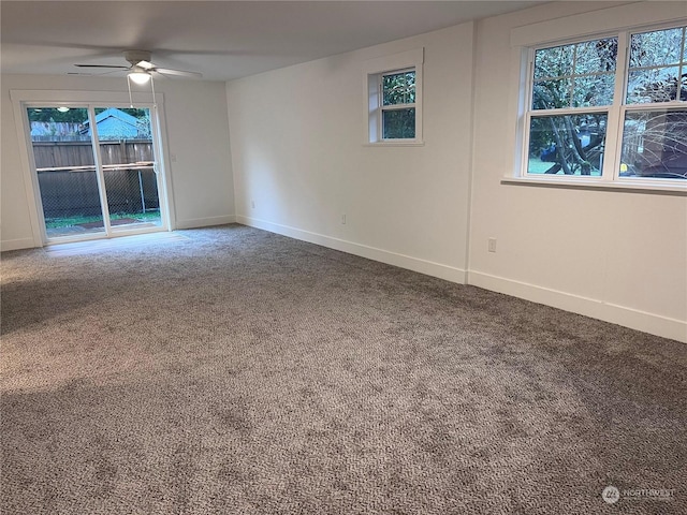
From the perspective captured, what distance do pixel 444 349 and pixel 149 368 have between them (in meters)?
1.91

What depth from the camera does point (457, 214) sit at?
4480 mm

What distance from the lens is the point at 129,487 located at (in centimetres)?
193

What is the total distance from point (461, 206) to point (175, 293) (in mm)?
2806

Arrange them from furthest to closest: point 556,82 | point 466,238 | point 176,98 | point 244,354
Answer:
point 176,98 → point 466,238 → point 556,82 → point 244,354

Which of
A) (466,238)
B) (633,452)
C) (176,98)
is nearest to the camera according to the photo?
(633,452)

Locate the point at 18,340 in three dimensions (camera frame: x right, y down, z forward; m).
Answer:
(-2.37, 0.61, 3.46)

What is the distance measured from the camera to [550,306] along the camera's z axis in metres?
3.89

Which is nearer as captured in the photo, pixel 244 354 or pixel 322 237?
pixel 244 354

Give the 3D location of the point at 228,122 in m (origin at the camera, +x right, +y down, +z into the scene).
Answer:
(-1.92, -2.24, 7.89)

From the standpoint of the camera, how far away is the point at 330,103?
573 centimetres

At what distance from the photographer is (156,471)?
79.9 inches

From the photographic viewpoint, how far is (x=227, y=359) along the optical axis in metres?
3.08

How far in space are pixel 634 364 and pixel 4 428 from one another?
3.51 meters

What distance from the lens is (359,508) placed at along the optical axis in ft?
5.91

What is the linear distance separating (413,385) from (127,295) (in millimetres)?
3022

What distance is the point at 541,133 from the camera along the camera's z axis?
12.7 ft

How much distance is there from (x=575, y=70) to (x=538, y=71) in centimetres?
31

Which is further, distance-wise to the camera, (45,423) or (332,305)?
(332,305)

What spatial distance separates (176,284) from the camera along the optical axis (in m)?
4.75

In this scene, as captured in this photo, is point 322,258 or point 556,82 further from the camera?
point 322,258

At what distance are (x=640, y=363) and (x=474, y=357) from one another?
38.8 inches

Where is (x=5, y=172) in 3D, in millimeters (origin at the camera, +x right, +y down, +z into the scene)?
(-4508, -1140, 6340)
